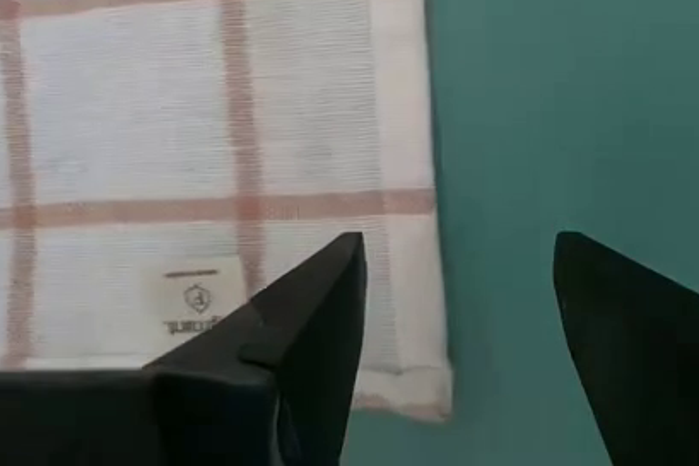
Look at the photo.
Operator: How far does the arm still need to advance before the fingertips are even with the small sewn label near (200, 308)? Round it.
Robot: 3 cm.
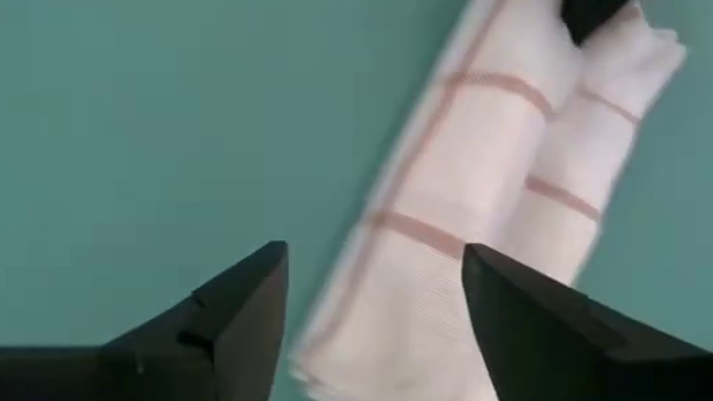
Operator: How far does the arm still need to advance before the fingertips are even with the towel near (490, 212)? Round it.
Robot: 9 cm.
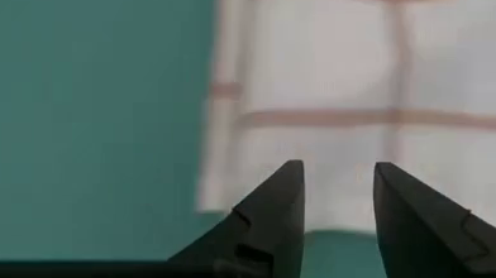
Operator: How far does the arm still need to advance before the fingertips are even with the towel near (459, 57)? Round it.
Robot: 9 cm.
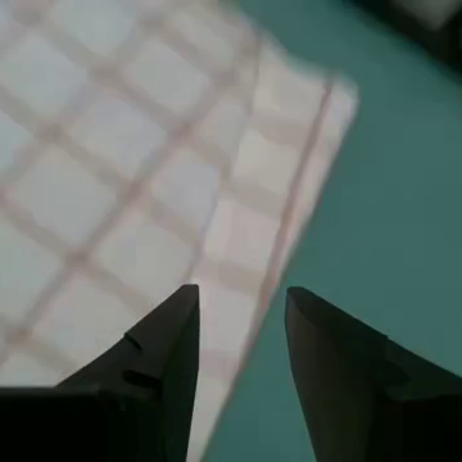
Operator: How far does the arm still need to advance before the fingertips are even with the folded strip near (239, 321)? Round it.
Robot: 15 cm.
